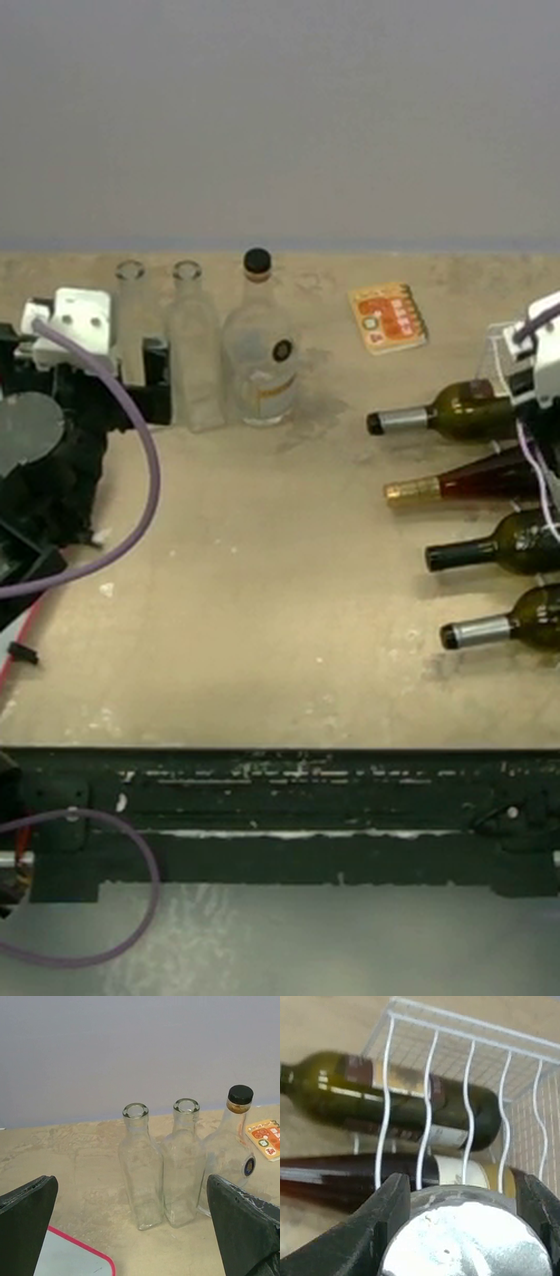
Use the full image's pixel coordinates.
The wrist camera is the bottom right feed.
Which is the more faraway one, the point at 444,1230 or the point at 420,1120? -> The point at 420,1120, by depth.
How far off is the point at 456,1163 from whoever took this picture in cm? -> Roughly 47.5 cm from the viewpoint.
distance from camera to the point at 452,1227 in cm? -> Estimated at 9.1 cm.
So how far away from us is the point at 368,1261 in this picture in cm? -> 8.9 cm, roughly.
